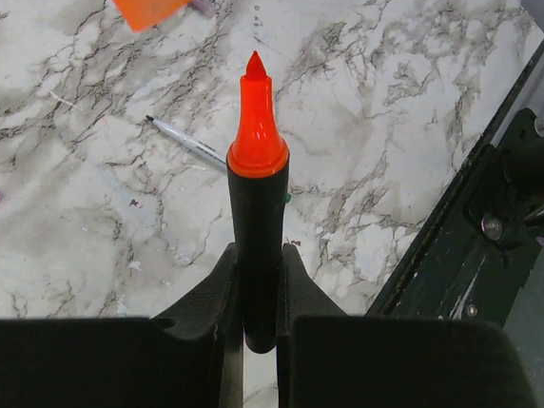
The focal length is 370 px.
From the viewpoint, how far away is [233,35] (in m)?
0.349

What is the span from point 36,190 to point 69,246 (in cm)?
4.6

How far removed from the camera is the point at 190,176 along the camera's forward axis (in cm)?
30.6

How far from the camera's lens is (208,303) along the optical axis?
88mm

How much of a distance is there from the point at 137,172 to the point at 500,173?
39.6 cm

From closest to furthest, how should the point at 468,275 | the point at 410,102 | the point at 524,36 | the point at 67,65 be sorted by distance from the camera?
1. the point at 67,65
2. the point at 468,275
3. the point at 410,102
4. the point at 524,36

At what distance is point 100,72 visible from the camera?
0.977ft

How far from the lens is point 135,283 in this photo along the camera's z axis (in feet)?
0.903

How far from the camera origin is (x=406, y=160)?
39.3cm

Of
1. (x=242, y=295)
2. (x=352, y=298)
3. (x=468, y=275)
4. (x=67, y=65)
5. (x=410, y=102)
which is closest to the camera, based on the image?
(x=242, y=295)

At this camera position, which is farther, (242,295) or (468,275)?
(468,275)

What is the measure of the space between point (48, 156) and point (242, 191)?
0.774 ft

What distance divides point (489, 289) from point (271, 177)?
393mm

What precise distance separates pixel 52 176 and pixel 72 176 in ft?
0.042

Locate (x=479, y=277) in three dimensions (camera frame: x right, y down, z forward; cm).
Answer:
(22.4, 7.9, 39.3)

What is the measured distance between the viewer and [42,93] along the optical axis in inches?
10.99

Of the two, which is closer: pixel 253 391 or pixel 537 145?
pixel 253 391

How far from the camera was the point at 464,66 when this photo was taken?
18.16 inches

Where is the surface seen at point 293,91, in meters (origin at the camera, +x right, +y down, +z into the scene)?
(0.021, -0.108, 0.360)

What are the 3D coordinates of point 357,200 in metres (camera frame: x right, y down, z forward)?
(0.083, -0.004, 0.360)

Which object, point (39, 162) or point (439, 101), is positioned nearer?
point (39, 162)

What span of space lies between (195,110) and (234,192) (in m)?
0.240

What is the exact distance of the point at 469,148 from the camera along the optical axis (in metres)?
0.432
